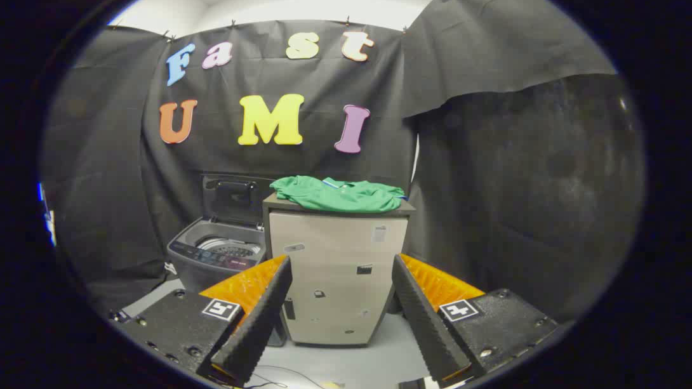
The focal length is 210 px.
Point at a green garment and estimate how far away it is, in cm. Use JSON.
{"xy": [332, 195], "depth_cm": 53.1}
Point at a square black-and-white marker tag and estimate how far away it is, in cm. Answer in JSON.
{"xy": [457, 309], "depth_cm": 6.4}
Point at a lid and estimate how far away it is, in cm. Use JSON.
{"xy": [234, 192], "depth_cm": 75.3}
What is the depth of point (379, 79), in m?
1.02
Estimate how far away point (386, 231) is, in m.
0.52
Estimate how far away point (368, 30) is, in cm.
95.9
